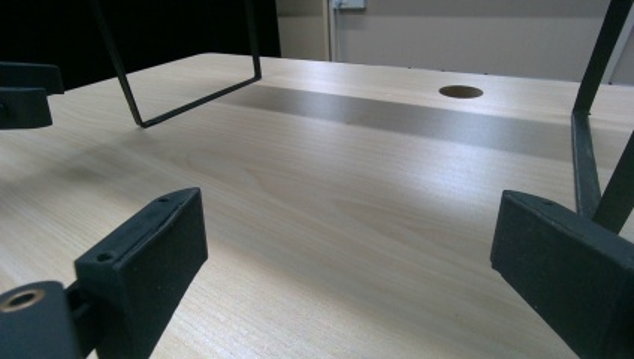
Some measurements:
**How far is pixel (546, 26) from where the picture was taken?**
approximately 116.1 cm

